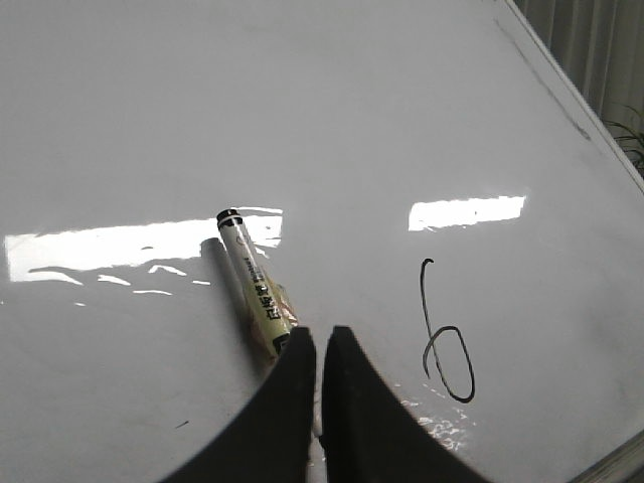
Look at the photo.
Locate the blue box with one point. I don't see any blue box in this image.
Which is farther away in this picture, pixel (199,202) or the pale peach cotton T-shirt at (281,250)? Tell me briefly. I can't see the pale peach cotton T-shirt here.
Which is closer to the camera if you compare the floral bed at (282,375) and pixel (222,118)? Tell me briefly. The camera can't see the floral bed from here.
I need to know which is nearer the camera, the marker at (253,287) or pixel (302,96). Tell me briefly. I'd say the marker at (253,287).
